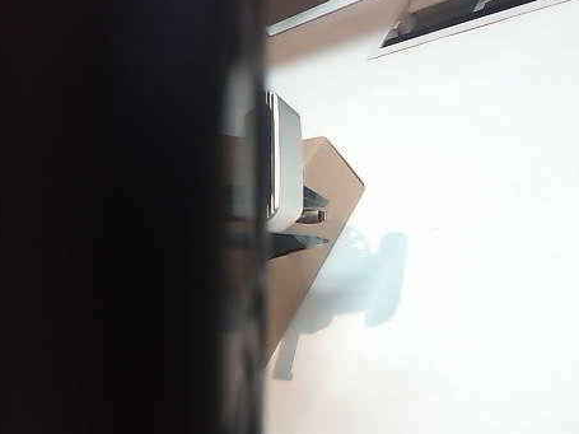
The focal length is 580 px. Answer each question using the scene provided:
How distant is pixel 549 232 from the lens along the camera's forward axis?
1.195 ft

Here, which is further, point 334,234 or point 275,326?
point 334,234

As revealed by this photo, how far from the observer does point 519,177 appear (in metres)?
0.41

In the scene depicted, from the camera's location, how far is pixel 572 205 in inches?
14.47

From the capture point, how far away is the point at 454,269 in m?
0.39

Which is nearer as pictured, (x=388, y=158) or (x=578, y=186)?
(x=578, y=186)

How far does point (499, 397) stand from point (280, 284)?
19.1 centimetres

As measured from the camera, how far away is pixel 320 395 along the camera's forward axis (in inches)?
15.25

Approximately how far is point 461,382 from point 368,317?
9.3 centimetres

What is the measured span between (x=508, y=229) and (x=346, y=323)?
12.8 centimetres

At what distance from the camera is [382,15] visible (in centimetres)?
74.7

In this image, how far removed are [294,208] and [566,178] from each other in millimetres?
199

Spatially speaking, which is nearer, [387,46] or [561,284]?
[561,284]

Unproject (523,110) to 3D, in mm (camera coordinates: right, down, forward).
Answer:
(181, -82, 457)

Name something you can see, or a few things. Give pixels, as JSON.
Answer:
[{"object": "dark phone", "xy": [61, 250]}]

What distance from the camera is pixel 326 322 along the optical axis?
1.417 feet

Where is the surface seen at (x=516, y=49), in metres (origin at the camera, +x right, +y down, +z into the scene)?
(0.199, -0.147, 0.520)

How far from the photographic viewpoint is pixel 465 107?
507 millimetres
